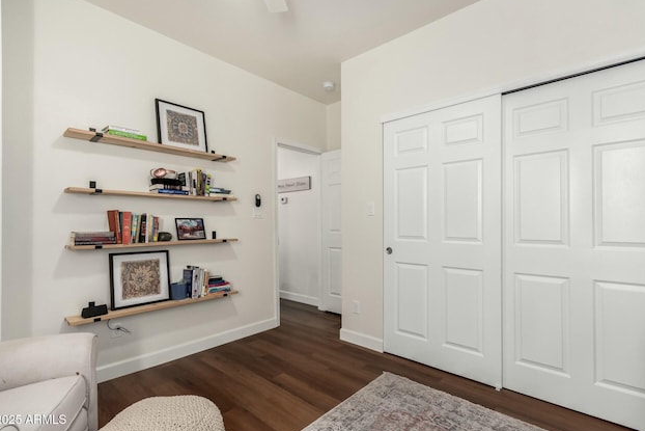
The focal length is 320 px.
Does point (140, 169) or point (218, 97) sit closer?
point (140, 169)

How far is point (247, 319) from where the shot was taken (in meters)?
3.33

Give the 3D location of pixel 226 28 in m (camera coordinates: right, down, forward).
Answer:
(-0.79, -1.54, 2.66)

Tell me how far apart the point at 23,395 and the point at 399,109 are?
2.89 m

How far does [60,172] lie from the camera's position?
7.35ft

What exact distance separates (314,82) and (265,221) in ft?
5.45

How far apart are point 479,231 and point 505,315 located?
0.60 meters

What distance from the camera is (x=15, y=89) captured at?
81.5 inches

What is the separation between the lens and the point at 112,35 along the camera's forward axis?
2.49 meters

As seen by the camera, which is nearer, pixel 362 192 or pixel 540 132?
pixel 540 132

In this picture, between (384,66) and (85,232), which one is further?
(384,66)

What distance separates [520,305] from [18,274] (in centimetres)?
329

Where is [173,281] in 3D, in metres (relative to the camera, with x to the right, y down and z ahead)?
(-1.28, 0.57, 2.77)

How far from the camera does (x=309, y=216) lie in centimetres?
457

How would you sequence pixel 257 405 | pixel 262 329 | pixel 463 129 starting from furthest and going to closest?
pixel 262 329
pixel 463 129
pixel 257 405

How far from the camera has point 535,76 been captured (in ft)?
6.83

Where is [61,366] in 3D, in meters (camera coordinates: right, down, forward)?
(-1.16, 0.67, 1.44)

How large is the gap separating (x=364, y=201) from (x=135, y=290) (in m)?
2.06

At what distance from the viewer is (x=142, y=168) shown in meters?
2.63

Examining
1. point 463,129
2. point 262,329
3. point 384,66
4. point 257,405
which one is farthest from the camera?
point 262,329

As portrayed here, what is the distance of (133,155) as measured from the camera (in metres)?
2.58

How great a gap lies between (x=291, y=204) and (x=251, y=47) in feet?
7.71

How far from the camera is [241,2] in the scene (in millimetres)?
2338
